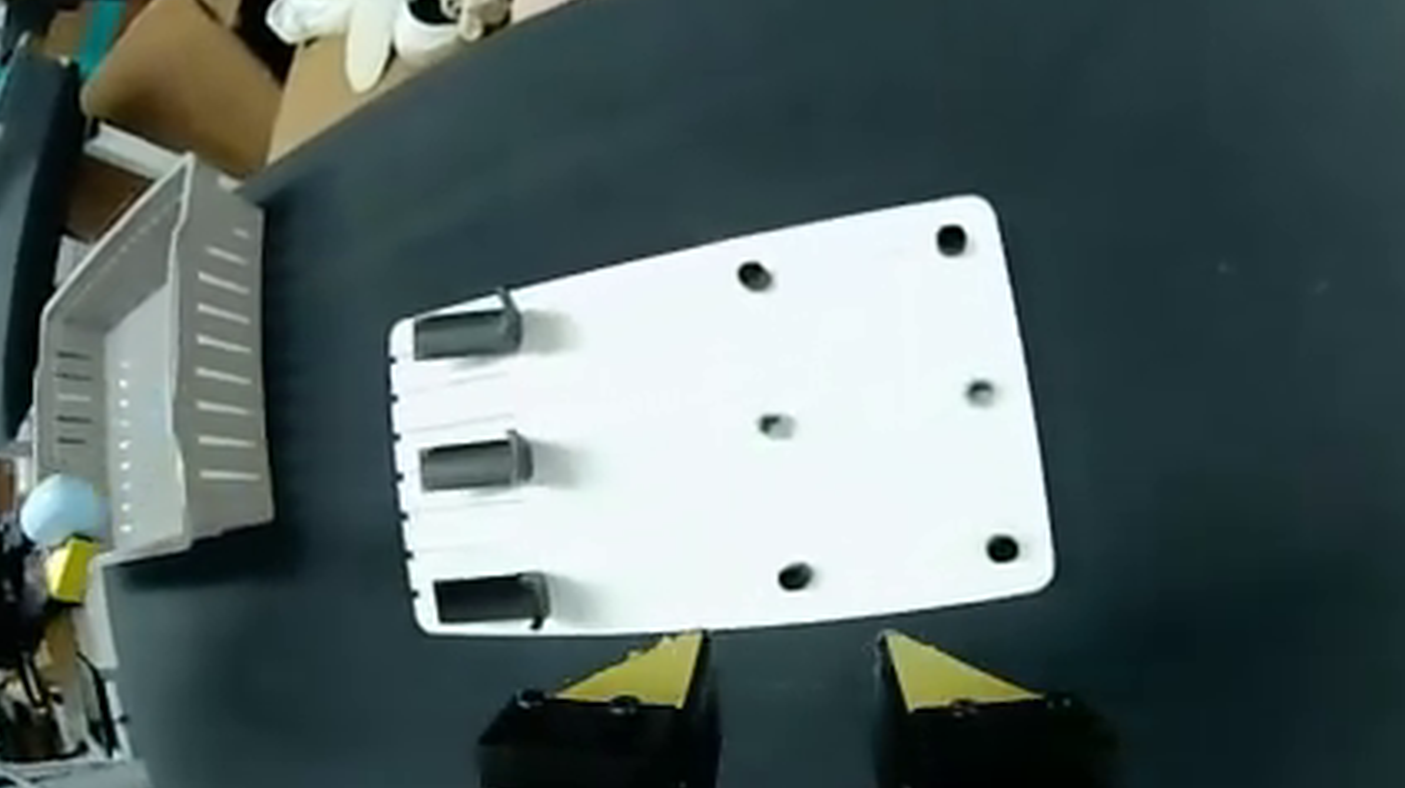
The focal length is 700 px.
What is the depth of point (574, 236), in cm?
31.5
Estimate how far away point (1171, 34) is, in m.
0.269
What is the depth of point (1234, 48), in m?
0.262
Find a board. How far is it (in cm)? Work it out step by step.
Position in the image: (816, 389)
Opposite edges: (687, 251), (741, 628)
Apparent size = sqrt((741 - 687)^2 + (628 - 251)^2) = 381 px
True size: about 15.9 cm
Depth = focal length * true size / apparent size = 700 * 15.9 / 381 = 29.2 cm
